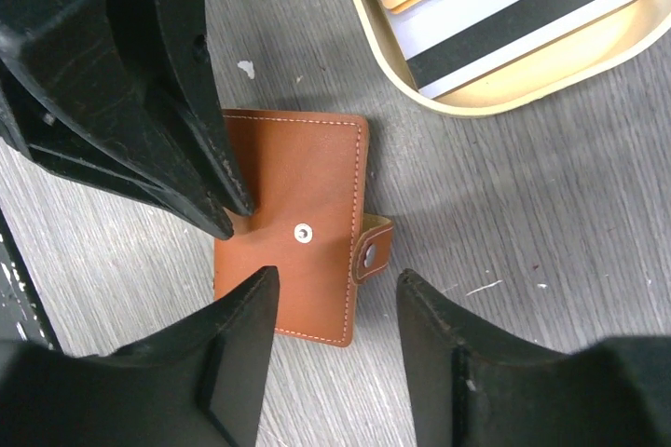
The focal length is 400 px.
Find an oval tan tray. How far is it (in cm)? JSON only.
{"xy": [607, 42], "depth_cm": 14.7}
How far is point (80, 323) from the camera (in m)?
0.25
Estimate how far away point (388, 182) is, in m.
0.19
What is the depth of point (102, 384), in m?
0.04
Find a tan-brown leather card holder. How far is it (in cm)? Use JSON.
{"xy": [310, 233], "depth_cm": 17.8}
